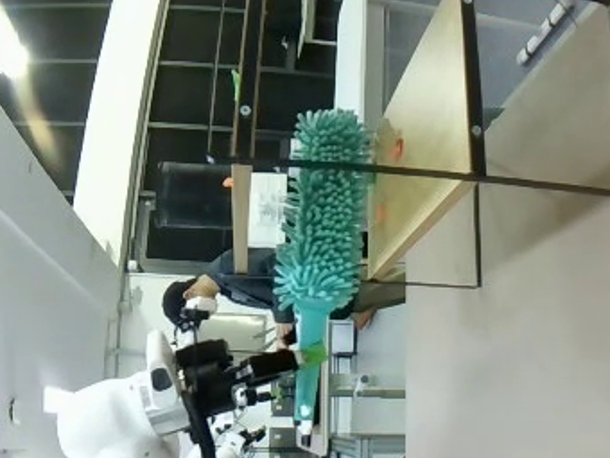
Would you say the spot at pixel (515, 124) is behind the shelf @ (422, 97), depth-wise, from the camera's view? Answer None if you can't see it. Yep
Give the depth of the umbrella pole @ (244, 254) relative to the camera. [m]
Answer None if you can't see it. None
